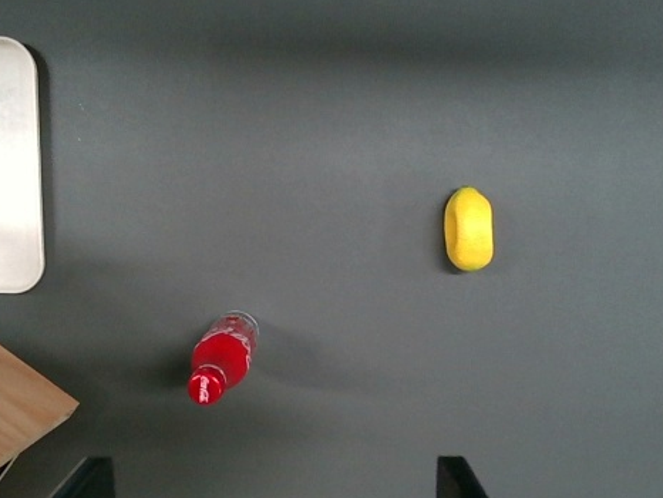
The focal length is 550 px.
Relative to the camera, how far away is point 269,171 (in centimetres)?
59.1

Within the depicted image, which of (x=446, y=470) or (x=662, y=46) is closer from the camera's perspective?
(x=446, y=470)

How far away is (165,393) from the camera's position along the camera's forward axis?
1.983 ft

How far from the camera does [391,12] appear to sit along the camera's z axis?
585 mm

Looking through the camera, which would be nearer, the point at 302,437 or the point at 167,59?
the point at 167,59

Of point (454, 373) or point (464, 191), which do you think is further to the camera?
point (454, 373)

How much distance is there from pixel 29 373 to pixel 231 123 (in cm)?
31.6

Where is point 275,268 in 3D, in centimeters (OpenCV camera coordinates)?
(-6.2, 2.2, 59.9)

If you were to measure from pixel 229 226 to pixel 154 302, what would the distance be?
4.69 inches

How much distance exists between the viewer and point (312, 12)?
22.88 inches

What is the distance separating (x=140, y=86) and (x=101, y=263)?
0.20 m

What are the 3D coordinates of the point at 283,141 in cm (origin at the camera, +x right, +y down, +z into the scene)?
(-5.1, -11.4, 59.0)

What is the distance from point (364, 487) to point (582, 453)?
25.4 centimetres

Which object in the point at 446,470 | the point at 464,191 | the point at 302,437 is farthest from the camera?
the point at 302,437

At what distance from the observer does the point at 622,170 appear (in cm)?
60.9

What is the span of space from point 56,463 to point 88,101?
411 mm

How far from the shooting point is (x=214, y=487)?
0.61 meters

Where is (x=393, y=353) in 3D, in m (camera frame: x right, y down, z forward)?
(0.069, 0.117, 0.612)

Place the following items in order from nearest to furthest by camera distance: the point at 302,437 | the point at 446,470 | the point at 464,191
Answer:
the point at 446,470 → the point at 464,191 → the point at 302,437

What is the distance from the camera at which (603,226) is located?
61.3cm

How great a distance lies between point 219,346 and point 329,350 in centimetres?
16.9

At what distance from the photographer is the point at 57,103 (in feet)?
1.89

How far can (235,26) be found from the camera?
578 millimetres
